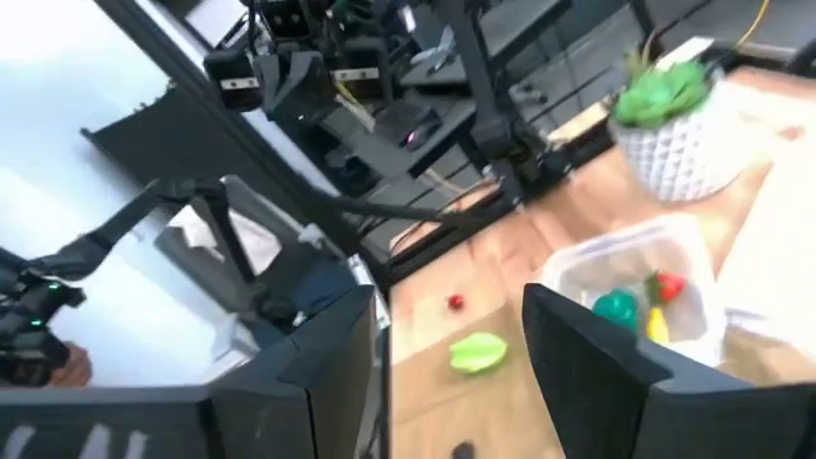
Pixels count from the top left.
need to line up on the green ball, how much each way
20.4 centimeters right and 17.4 centimeters down, roughly.

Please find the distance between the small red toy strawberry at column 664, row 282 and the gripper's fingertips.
My estimate: 42.2 centimeters.

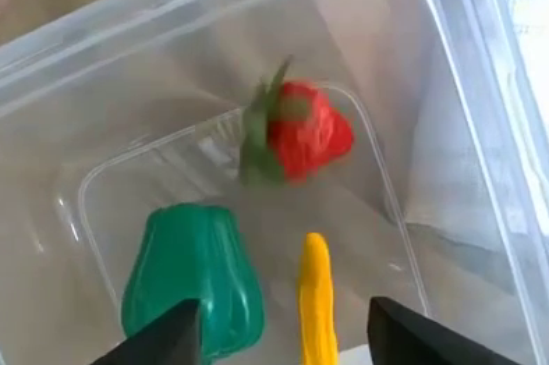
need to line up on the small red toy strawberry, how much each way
0.7 centimeters right and 3.5 centimeters up, roughly.

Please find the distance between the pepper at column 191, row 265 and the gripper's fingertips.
My estimate: 4.0 centimeters.

